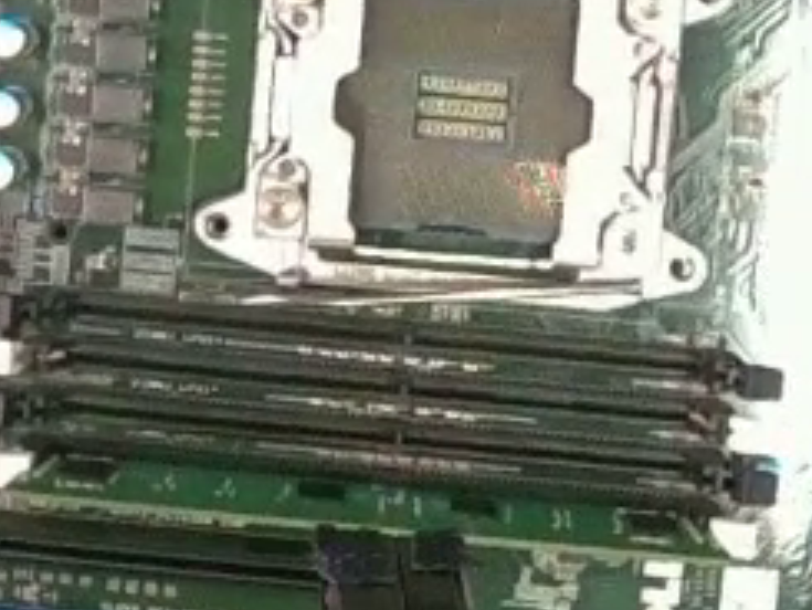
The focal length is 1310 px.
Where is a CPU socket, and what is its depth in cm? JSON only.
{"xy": [465, 81], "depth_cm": 26.3}
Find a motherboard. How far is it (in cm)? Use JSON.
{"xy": [356, 84], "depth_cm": 26.3}
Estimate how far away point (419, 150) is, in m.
0.263
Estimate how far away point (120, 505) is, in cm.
27.0
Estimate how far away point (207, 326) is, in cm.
26.5
